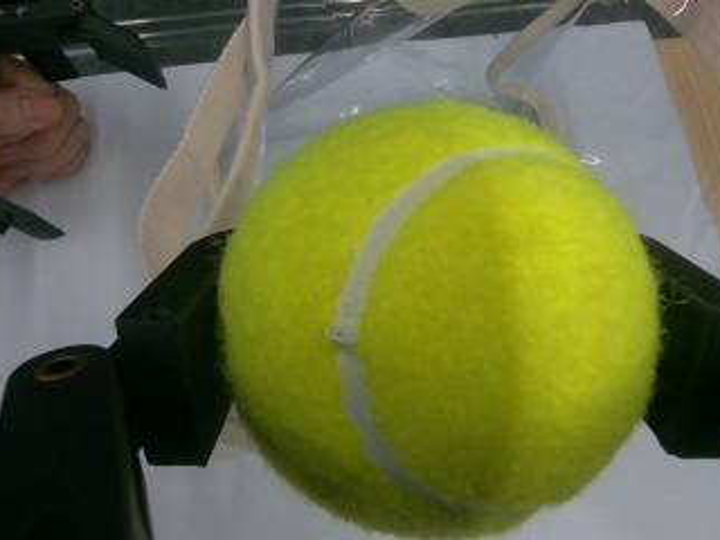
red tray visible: False
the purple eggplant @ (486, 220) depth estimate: No purple eggplant in this image
